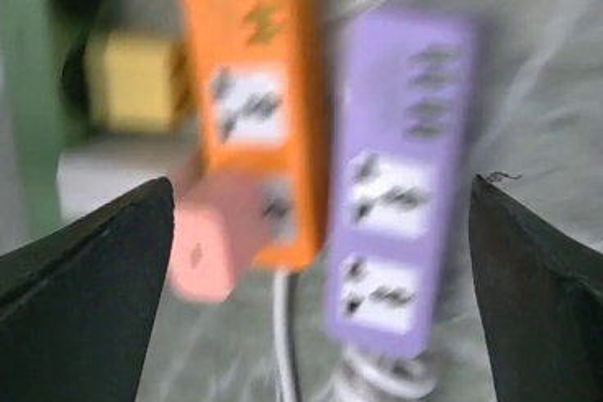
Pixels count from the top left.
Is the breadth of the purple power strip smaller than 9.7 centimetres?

Yes.

